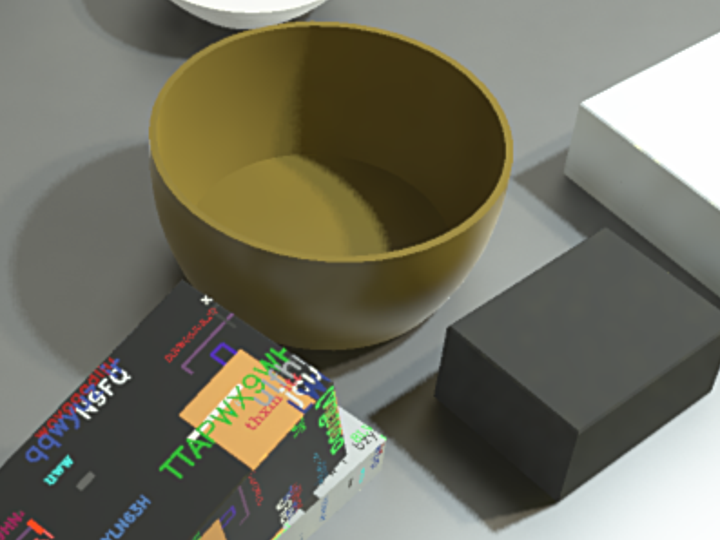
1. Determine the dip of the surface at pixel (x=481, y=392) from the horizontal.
about 90°
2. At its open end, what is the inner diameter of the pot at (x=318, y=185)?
about 11.4 centimetres
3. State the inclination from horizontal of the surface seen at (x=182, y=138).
about 79°
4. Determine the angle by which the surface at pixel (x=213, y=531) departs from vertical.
about 0°
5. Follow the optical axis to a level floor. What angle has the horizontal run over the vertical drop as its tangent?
about 45°
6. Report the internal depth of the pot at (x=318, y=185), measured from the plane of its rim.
about 5.1 centimetres
